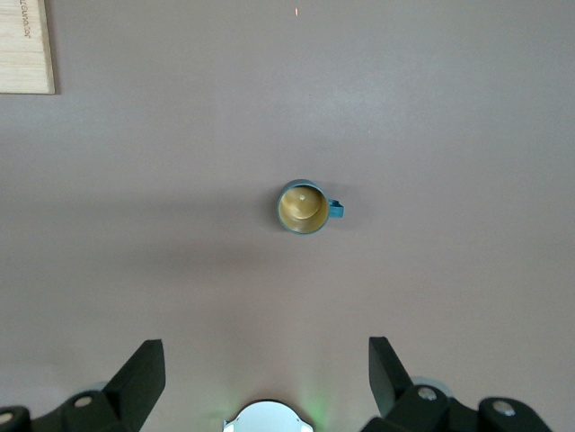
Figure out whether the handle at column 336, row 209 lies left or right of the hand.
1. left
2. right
2
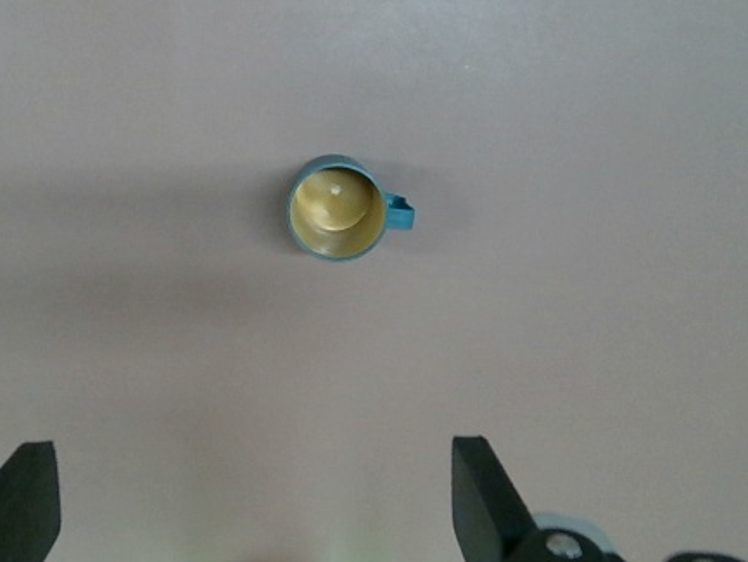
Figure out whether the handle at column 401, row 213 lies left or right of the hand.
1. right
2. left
1
